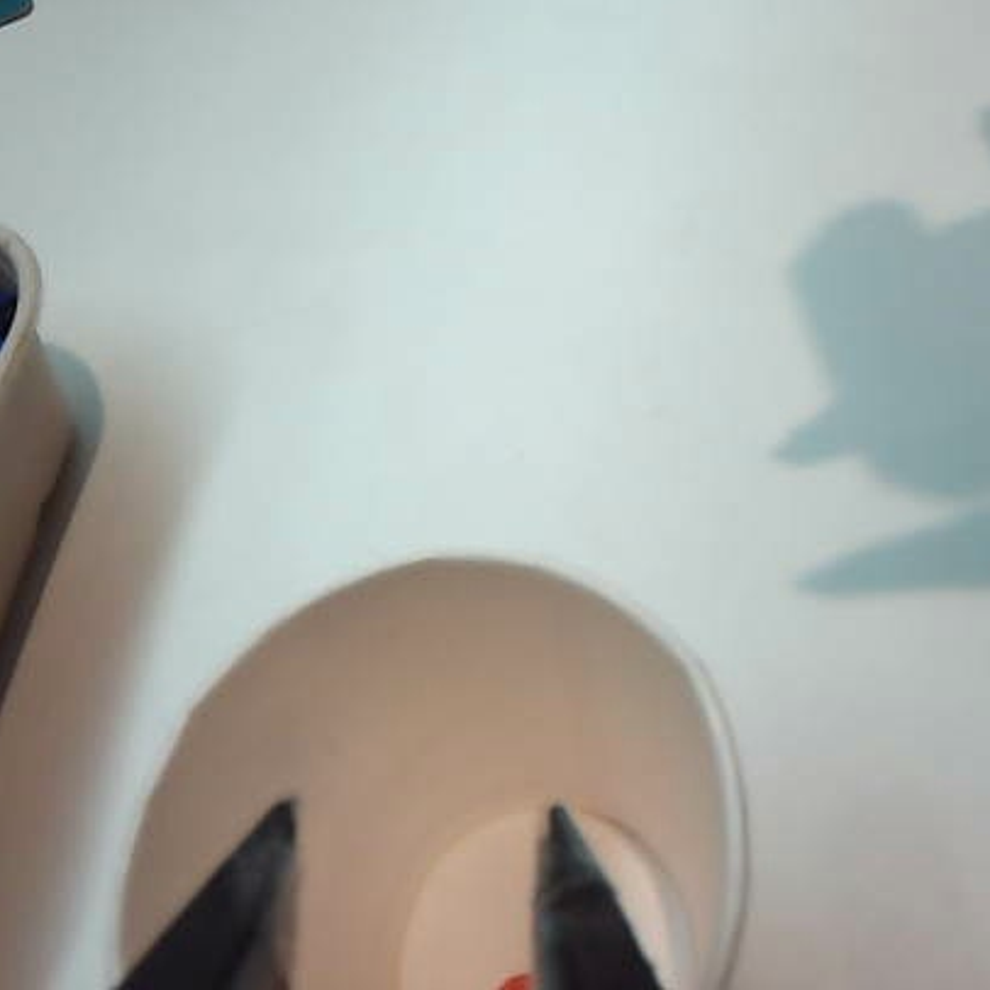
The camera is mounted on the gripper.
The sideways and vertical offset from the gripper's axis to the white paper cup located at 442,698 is 4 millimeters to the left and 39 millimeters down.
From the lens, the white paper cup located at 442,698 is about 165 millimeters away.
